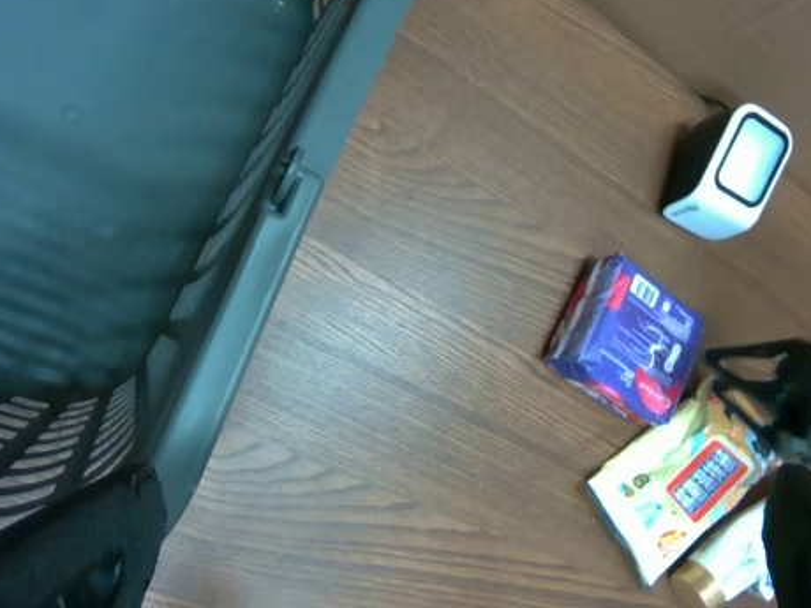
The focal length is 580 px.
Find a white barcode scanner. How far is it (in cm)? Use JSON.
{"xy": [736, 150], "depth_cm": 57.4}
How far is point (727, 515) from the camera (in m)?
0.594
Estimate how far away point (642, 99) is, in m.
0.634
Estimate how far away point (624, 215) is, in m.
0.611
